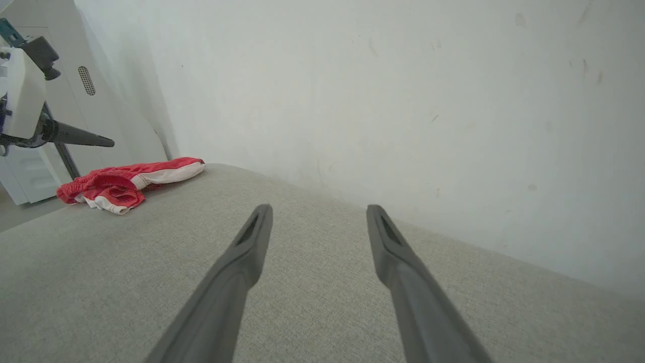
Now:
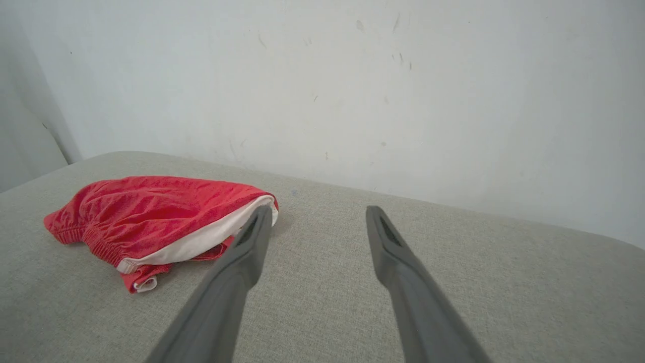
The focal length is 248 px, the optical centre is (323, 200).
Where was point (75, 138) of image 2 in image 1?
[179, 146]
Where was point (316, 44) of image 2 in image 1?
[447, 48]
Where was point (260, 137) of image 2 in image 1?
[352, 161]
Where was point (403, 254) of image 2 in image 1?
on the gripper
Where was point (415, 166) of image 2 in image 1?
[582, 226]
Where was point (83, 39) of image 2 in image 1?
[193, 54]
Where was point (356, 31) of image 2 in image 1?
[512, 29]
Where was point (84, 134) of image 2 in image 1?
[186, 143]
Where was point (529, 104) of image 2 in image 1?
out of view
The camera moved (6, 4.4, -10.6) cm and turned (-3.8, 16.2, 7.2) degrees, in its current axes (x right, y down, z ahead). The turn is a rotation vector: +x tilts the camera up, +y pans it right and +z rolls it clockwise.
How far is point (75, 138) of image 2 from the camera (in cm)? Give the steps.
In image 1: (179, 146)
Lens distortion: too large to triangulate
Depth ≈ 90.0 cm
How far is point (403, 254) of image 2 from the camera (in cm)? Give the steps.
In image 1: it moves with the camera, so can't triangulate
Depth ≈ 8.4 cm
